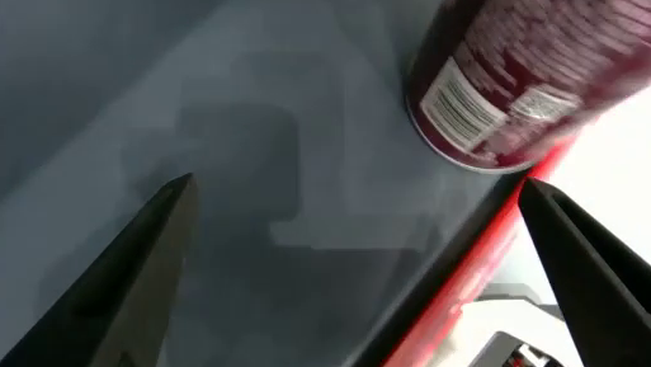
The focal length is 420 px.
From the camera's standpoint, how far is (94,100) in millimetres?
166

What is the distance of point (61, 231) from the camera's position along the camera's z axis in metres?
0.15

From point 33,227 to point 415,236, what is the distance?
140 millimetres

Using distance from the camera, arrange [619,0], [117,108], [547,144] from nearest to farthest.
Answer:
[619,0]
[547,144]
[117,108]

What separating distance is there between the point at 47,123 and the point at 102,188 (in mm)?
35

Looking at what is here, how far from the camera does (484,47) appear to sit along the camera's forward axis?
109mm

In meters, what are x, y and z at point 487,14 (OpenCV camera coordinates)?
(0.040, -0.041, 0.103)

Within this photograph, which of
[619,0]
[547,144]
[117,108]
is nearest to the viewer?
[619,0]

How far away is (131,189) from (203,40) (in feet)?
0.22

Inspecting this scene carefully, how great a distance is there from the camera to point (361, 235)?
0.15 metres

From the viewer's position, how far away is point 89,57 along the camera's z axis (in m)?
0.17

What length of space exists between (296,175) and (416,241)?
5.2 cm

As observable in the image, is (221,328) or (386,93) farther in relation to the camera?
(386,93)

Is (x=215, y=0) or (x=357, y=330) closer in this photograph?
(x=357, y=330)

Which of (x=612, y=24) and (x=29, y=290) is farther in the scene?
(x=29, y=290)

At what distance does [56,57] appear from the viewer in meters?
0.17

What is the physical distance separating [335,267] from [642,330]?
0.308 ft

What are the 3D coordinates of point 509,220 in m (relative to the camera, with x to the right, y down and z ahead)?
(0.074, 0.015, 0.165)

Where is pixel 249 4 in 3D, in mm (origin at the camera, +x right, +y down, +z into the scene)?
(-32, -75, 180)

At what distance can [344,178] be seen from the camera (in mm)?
160

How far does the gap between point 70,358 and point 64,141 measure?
0.12 meters

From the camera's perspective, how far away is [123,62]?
6.73 inches

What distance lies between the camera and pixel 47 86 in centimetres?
16.7
